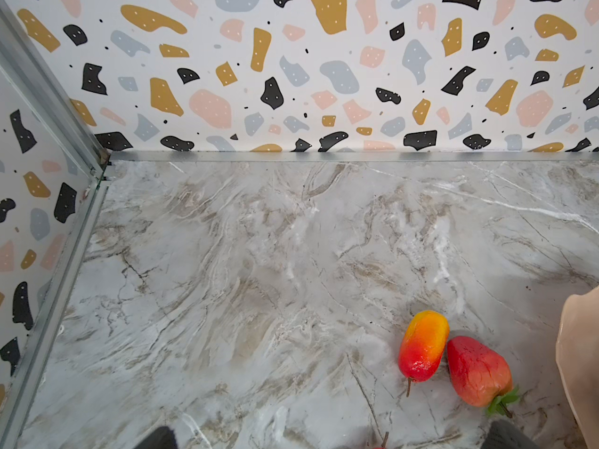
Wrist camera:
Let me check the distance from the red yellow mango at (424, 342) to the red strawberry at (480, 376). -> 2.4 in
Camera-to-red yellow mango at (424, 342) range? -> 13.1 in
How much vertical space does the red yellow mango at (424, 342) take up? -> 1.6 in
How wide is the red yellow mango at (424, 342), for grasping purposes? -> 1.7 in
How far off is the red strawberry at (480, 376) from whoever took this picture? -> 12.4 in
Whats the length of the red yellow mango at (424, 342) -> 2.9 in
